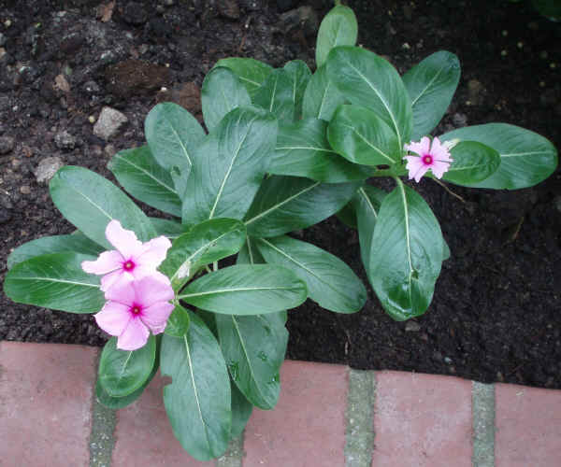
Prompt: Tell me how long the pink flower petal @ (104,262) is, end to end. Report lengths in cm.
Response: 1.8 cm

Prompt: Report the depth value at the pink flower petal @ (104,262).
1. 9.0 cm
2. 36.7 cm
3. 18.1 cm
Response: 2. 36.7 cm

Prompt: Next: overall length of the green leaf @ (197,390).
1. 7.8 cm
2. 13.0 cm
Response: 1. 7.8 cm

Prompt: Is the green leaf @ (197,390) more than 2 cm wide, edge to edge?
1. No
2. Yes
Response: 2. Yes

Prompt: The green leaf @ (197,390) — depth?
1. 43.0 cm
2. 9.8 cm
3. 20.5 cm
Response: 1. 43.0 cm

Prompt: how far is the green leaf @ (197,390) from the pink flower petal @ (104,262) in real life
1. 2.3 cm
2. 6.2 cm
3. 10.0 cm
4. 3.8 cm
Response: 3. 10.0 cm

